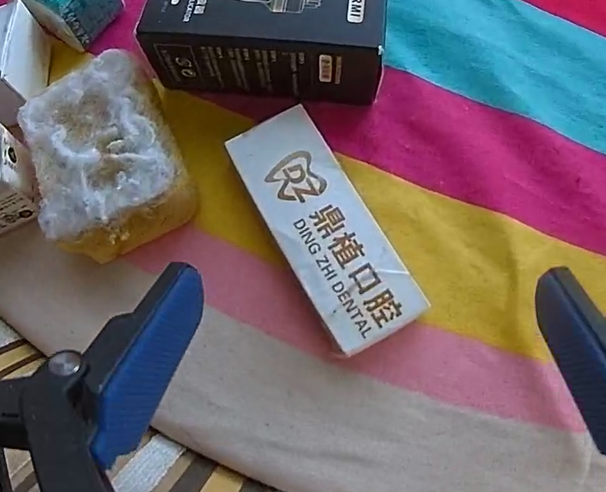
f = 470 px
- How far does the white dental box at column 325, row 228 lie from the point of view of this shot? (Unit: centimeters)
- It's about 14.4 cm away.
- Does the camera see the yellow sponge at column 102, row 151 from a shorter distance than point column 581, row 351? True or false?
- false
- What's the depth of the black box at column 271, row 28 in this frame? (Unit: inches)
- About 5.3 in from the camera.
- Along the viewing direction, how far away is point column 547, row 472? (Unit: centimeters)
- I'd say 13.8 cm.
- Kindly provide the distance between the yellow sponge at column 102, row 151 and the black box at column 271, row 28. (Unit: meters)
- Roughly 0.066 m in a straight line.
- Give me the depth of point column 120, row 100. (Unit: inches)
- Depth: 5.6 in.
